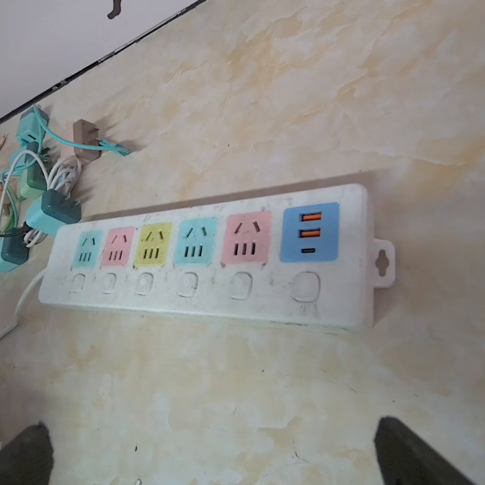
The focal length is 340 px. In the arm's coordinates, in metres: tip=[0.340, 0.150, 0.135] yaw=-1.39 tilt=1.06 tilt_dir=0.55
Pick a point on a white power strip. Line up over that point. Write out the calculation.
White power strip: pixel (273, 259)
Spot straight below the gripper: (328, 435)
Error right in the image ~ -0.009 m
Error up in the image ~ 0.090 m
Image right, in the arm's axes = (cos(yaw), sin(yaw)) = (cos(-1.39), sin(-1.39)) = (0.180, -0.984)
Image up, in the arm's axes = (-sin(yaw), cos(yaw)) = (0.984, 0.180)
Move = error right * image right + error up * image up = -0.009 * (0.180, -0.984) + 0.090 * (0.984, 0.180) = (0.087, 0.025) m
Goal = tip + move = (0.340, 0.150) + (0.087, 0.025) = (0.427, 0.175) m
Distance to move = sqrt(0.087**2 + 0.025**2) = 0.091 m
Lined up before moving (within 0.02 m)? 0.091 >= 0.02, so no
